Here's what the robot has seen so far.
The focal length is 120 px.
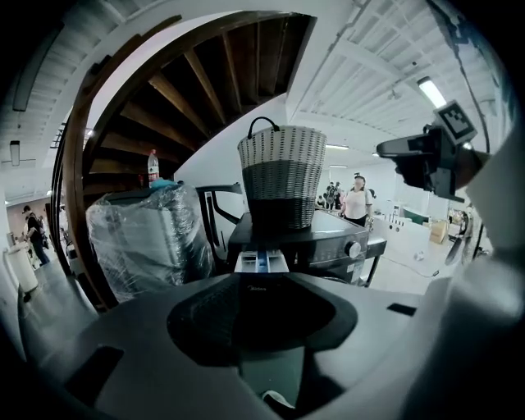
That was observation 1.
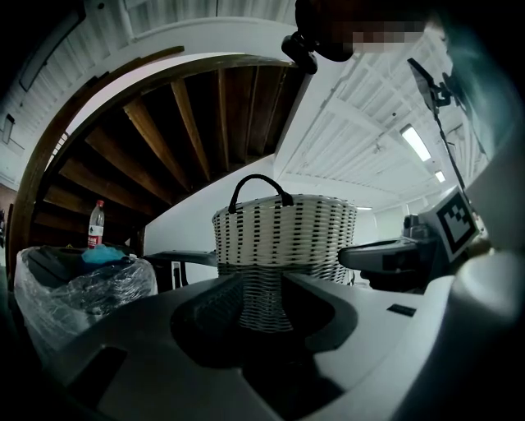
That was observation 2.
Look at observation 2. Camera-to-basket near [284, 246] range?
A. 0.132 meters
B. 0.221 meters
B. 0.221 meters
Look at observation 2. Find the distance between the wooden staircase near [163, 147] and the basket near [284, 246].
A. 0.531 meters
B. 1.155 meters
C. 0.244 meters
B. 1.155 meters
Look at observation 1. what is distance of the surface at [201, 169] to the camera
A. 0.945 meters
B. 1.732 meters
B. 1.732 meters
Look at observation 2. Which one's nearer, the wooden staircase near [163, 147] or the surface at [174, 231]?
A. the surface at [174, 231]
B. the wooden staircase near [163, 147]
B. the wooden staircase near [163, 147]
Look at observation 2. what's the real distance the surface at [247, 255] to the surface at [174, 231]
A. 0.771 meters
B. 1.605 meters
B. 1.605 meters
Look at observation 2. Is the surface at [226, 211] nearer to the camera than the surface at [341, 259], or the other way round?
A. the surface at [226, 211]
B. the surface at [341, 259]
B. the surface at [341, 259]
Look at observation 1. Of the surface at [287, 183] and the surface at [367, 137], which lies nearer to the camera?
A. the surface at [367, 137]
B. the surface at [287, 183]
B. the surface at [287, 183]
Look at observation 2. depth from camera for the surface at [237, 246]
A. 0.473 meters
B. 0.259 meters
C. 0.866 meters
B. 0.259 meters
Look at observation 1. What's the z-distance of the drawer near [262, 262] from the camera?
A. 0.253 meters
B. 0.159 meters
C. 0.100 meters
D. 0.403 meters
D. 0.403 meters
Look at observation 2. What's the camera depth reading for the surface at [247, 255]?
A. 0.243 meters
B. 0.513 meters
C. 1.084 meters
A. 0.243 meters
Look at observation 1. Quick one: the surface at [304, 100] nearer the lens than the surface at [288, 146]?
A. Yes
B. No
B. No
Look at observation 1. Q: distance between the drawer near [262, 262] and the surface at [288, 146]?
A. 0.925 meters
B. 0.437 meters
B. 0.437 meters
